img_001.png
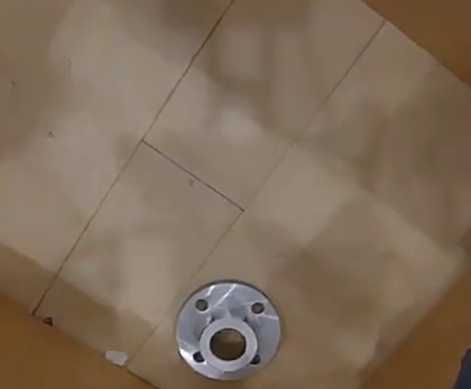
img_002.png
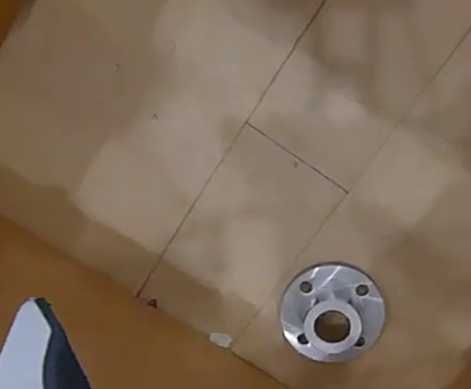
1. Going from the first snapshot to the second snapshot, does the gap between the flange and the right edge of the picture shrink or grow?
Shrink.
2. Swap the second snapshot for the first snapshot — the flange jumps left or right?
Left.
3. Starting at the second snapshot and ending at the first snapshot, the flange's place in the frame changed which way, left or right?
Left.
